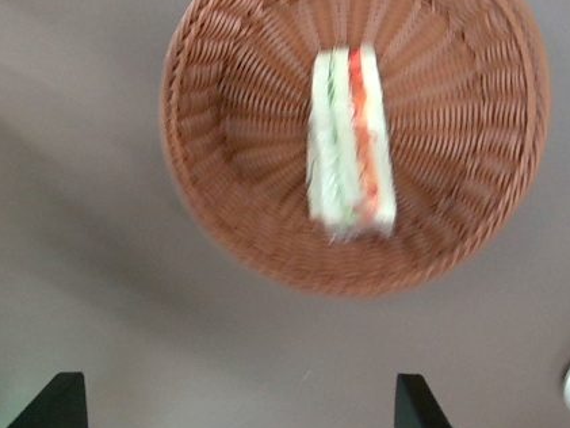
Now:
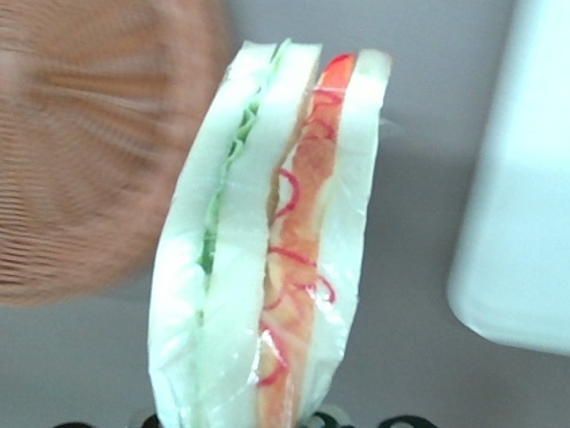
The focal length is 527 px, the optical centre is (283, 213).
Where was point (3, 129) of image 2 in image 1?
hidden
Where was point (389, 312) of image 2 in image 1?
[515, 363]
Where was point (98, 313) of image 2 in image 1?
[306, 294]
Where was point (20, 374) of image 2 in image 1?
[220, 314]
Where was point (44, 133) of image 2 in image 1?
hidden
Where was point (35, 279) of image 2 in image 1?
[304, 269]
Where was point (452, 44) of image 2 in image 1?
out of view
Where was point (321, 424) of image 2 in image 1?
on the gripper
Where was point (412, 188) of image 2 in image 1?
out of view
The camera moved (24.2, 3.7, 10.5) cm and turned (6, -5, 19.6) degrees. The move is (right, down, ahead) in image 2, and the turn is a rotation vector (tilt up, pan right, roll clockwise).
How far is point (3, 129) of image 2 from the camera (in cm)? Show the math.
Same point in image 1: hidden, so can't triangulate
Estimated depth ≈ 34.7 cm
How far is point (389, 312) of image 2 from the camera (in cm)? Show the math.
Same point in image 1: (515, 363)
Lens distortion: small
Corrected for the turn = (515, 363) rotated by (-6, 5, -19.6) degrees = (630, 329)
Disparity in x = 630 − 389 = 241 px
Pixels from centre = 630 − 283 = 347 px
Depth = (focal length × move right − pixels from centre × move ahead) / disparity = (527 × 24.2 − 347 × 10.5) / 241 = (12753.4 − 3643.5) / 241 = 9109.9 / 241 = 37.8 cm
